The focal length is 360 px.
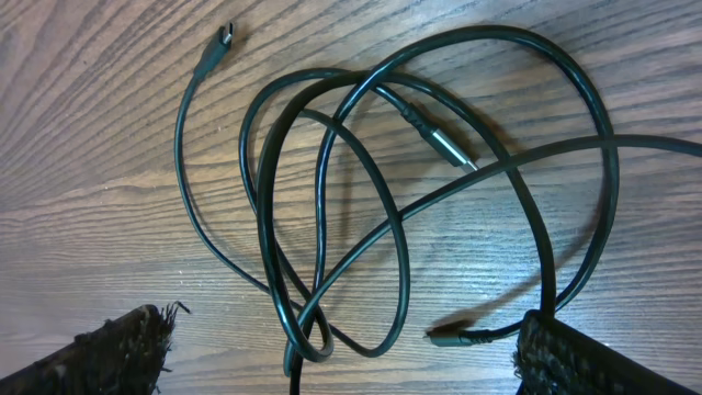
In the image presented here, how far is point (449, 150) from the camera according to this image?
0.159m

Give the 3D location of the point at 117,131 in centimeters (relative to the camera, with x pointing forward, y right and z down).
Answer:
(24.8, -16.2, -4.5)

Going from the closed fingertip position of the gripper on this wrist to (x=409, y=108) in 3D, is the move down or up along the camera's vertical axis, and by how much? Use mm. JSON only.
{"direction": "up", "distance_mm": 73}

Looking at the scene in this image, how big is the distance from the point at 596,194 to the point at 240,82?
18.2 cm

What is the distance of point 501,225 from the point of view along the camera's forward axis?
173 mm

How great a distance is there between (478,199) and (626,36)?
8.3 cm

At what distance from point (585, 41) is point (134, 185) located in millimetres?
287

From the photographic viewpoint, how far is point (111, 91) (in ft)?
0.771

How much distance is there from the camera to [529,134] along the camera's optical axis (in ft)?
0.498

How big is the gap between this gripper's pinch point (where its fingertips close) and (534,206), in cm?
10.0

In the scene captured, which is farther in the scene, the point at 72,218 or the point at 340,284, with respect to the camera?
the point at 72,218

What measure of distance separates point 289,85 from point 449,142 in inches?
3.43

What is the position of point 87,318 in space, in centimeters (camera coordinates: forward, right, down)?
(39.0, -28.8, 13.6)

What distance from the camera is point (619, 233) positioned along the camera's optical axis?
154 millimetres

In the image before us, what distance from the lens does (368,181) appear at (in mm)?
190

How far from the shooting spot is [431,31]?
0.150 meters

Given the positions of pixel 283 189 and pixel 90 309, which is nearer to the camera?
pixel 283 189

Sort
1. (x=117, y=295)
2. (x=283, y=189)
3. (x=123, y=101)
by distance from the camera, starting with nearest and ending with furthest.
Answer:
(x=283, y=189) → (x=123, y=101) → (x=117, y=295)

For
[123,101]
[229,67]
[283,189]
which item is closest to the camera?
[229,67]

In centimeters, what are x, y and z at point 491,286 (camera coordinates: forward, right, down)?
(18.8, 7.6, 4.8)

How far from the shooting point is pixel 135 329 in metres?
0.079

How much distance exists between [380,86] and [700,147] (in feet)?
0.407

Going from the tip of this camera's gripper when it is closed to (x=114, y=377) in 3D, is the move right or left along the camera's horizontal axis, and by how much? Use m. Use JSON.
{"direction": "left", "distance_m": 0.048}

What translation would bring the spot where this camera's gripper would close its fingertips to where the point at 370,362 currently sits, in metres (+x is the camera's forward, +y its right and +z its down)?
(0.153, 0.016, 0.082)

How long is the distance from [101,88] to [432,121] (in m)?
0.222

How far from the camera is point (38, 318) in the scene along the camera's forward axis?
44.1 centimetres

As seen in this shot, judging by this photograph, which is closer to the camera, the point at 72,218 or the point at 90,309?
the point at 72,218
